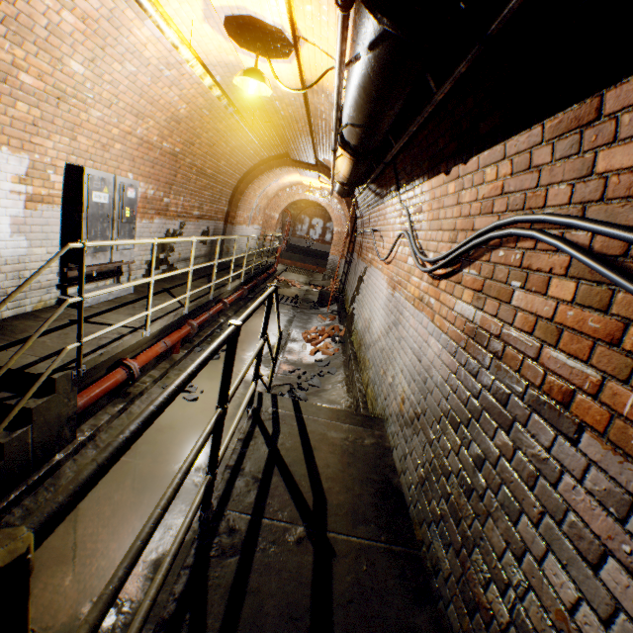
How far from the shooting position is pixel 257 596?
1598 millimetres

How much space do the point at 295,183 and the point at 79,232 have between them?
1277 cm

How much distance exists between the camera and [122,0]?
315 centimetres

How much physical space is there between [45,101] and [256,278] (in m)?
8.48

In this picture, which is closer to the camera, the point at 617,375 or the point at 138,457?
the point at 617,375

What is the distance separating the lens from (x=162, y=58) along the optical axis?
13.5ft

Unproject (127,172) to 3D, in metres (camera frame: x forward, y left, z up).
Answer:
(5.25, 3.14, 2.39)

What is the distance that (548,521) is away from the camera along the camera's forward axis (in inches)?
45.3

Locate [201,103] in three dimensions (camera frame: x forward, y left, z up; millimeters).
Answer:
(5484, 1997, 3693)

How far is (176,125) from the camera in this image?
5629 millimetres

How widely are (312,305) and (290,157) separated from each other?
500 cm

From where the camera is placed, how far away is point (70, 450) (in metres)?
3.25

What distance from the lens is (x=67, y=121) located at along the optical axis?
3846 millimetres

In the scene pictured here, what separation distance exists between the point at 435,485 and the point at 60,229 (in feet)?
17.4

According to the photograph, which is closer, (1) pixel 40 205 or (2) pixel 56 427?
(2) pixel 56 427

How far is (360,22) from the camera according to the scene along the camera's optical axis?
53.0 inches

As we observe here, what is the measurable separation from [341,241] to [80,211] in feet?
44.8

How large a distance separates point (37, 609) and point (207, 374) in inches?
140

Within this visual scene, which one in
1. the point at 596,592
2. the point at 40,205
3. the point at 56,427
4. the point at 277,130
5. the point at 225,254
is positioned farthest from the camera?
the point at 225,254

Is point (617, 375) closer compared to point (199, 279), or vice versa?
point (617, 375)

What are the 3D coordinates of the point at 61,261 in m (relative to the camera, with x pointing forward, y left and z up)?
(4.43, 3.57, 0.77)

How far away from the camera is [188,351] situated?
5.99 metres

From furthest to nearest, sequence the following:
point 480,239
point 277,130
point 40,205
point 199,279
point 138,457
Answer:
point 199,279, point 277,130, point 40,205, point 138,457, point 480,239
